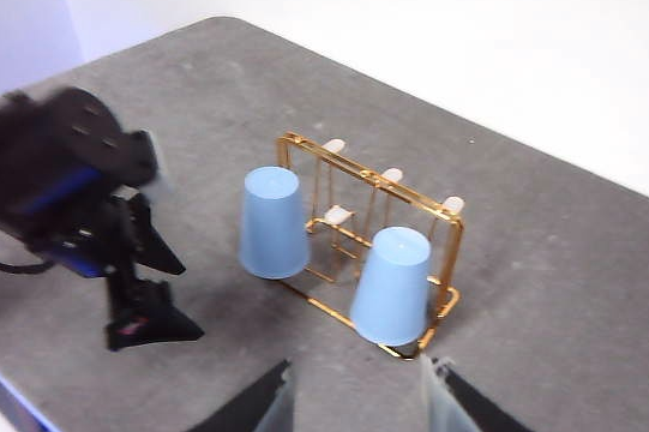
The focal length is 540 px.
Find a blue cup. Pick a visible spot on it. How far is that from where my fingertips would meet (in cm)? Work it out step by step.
Where the fingertips would meet: pixel (369, 372), depth ≈ 13.4 cm
Blue cup: pixel (272, 252), depth ≈ 56.5 cm
Ahead = object depth − fingertip depth = 56.5 − 13.4 = 43.1 cm
Right of the fingertips ≈ -10.1 cm
Down from the fingertips ≈ -4.2 cm
Distance = √(ahead² + right² + down²) = √(43.1² + (-10.1)² + (-4.2)²) = 44.5 cm
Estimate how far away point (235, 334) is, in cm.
60.7
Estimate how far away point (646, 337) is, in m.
0.66
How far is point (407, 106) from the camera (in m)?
0.96
